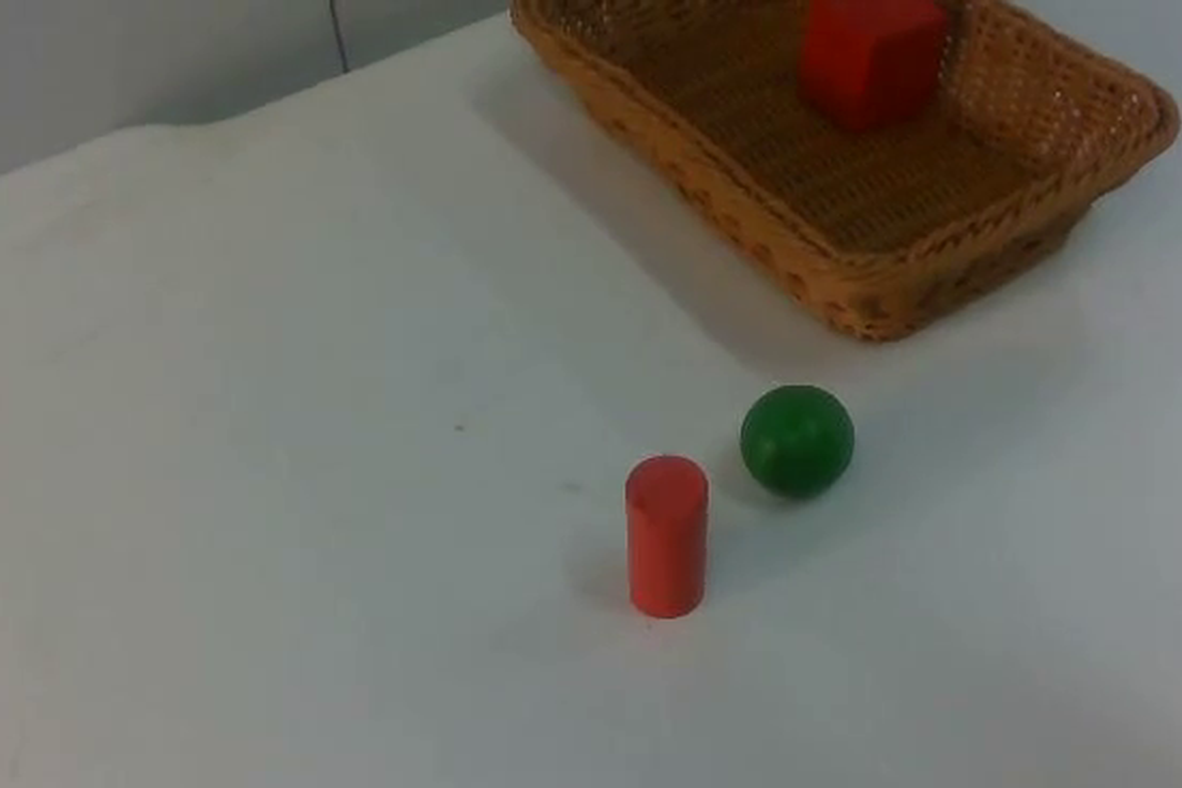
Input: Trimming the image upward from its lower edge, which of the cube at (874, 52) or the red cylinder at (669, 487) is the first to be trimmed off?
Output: The red cylinder.
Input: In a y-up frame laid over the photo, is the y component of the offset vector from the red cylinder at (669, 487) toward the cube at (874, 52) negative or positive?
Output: Positive.
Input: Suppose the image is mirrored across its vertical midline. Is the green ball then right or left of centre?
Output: Left.
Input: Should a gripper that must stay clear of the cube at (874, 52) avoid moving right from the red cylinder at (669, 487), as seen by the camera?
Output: Yes.
